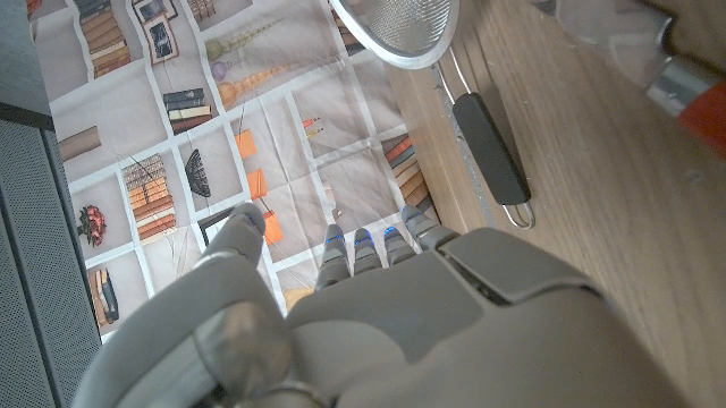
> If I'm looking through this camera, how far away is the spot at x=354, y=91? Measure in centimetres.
The spot at x=354, y=91 sits about 56.3 cm away.
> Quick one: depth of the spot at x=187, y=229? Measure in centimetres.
Estimated at 58.2 cm.
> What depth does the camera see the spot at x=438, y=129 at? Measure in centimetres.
That's 34.3 cm.
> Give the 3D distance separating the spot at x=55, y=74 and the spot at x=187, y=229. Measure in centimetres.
About 53.3 cm, straight-line.
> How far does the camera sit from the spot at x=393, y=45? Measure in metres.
Roughly 0.237 m from the viewpoint.
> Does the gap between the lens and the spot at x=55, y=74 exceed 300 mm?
yep
